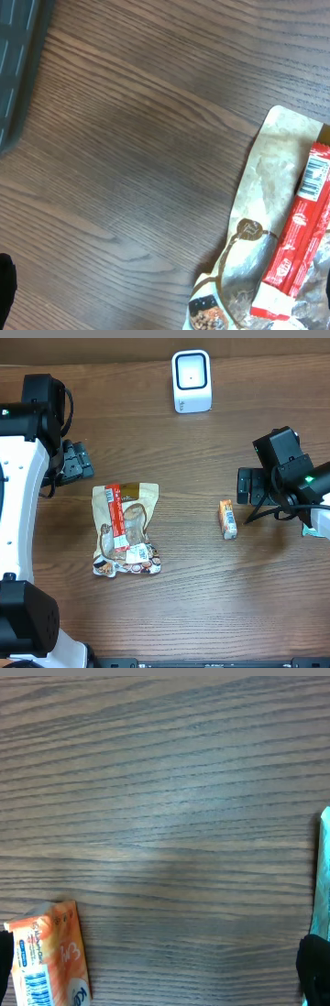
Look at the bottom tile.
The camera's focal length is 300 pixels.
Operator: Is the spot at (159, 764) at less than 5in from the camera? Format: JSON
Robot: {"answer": false}
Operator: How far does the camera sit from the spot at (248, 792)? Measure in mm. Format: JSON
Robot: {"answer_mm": 211}
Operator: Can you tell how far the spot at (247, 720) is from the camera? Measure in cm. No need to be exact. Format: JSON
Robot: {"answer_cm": 21}
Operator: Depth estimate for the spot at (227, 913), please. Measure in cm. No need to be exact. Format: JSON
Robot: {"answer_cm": 21}
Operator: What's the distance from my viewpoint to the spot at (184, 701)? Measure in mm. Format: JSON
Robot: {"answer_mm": 215}
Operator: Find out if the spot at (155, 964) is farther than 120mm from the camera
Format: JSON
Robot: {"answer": true}
